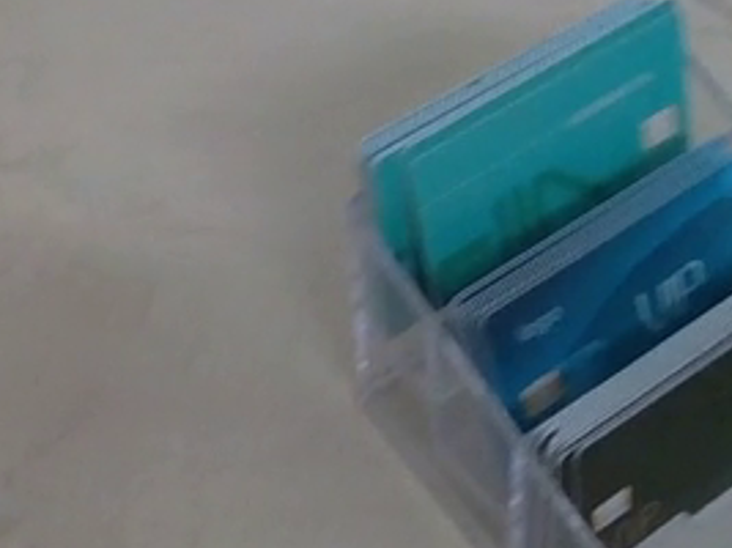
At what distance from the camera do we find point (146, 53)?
0.352 meters

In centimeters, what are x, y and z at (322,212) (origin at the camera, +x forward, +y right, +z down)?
(32.7, -1.4, -1.8)

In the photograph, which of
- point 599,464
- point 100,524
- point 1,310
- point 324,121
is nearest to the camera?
point 599,464

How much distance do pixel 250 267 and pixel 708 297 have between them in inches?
4.83

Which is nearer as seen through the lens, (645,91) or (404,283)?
(404,283)

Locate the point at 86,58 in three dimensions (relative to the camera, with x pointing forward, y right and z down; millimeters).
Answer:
(347, -92, -71)

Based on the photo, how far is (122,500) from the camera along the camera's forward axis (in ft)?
0.894

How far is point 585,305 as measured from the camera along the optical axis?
26.0 centimetres

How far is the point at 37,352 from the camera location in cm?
29.1

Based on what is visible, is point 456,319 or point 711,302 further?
point 711,302

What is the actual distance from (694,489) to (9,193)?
0.208m

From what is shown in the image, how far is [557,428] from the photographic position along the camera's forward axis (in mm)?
238

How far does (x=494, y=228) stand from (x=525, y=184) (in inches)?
0.50

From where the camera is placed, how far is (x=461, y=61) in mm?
366

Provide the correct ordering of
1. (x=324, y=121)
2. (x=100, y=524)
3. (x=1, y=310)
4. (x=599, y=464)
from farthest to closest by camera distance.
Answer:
(x=324, y=121) > (x=1, y=310) > (x=100, y=524) > (x=599, y=464)

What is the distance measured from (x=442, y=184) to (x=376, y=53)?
124mm

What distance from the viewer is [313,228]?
1.063ft

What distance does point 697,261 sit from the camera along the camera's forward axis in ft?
0.906

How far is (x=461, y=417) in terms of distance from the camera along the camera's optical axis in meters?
0.253

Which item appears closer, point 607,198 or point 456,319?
point 456,319

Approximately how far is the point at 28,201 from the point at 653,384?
18.5 centimetres

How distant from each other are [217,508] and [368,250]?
80mm

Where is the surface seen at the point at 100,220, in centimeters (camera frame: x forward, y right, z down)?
(31.6, -8.0, -1.6)
